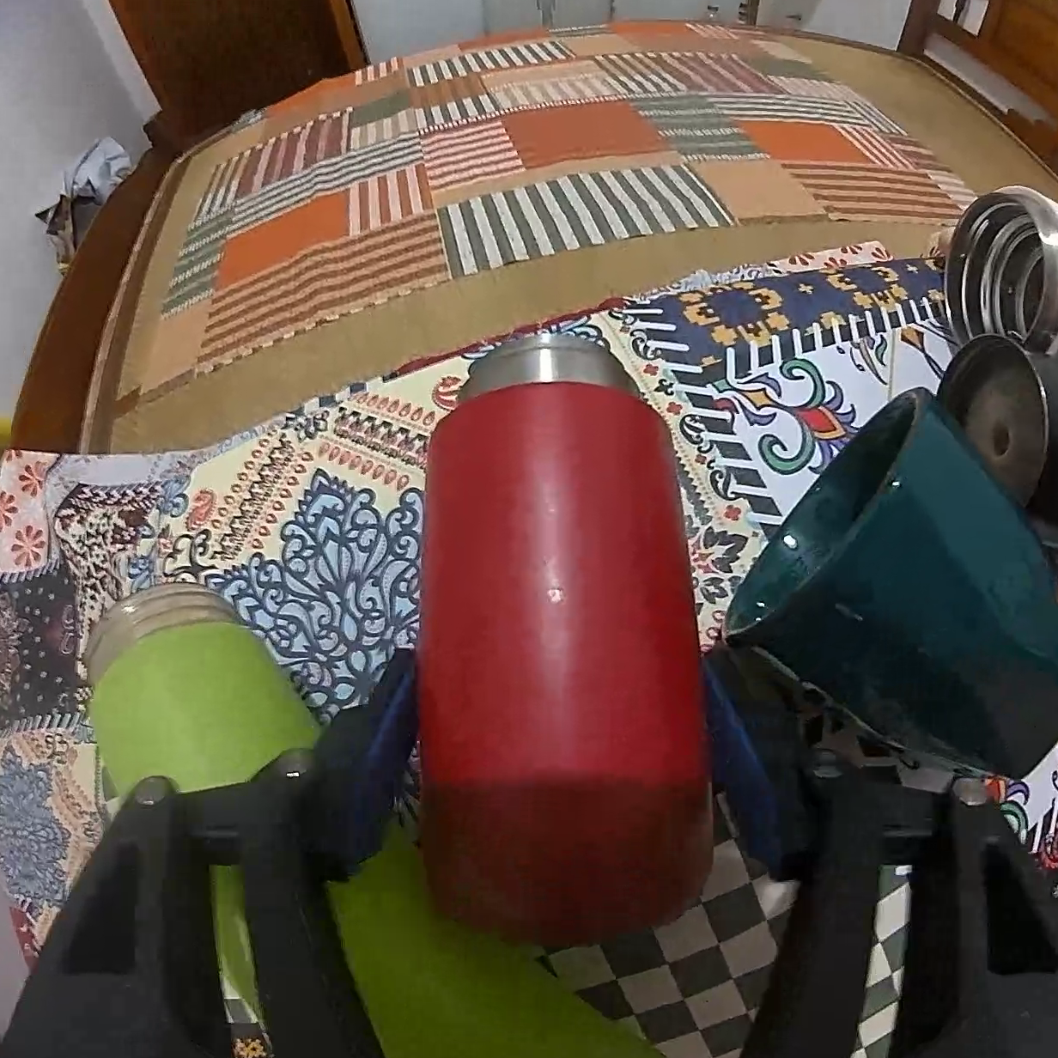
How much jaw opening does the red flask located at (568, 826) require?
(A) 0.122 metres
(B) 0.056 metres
B
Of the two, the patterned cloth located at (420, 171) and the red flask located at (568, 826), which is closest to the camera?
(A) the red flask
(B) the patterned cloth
A
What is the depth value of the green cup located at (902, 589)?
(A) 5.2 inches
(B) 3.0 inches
B
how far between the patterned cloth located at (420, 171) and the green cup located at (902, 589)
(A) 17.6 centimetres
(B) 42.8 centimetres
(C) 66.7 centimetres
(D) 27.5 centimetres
C
